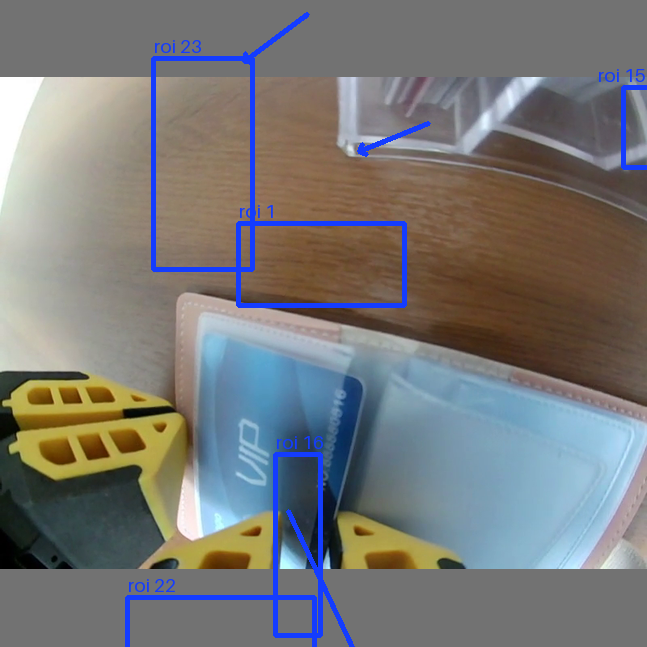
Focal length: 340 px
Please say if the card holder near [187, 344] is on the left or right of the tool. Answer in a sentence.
The side of the gripper that the card holder near [187, 344] is on is the left.
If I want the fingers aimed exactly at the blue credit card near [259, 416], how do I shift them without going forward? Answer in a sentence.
Depth aside, aligning with the blue credit card near [259, 416] needs a move of 1.9 cm left and 2.3 cm up.
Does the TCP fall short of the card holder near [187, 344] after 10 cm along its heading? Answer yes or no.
no
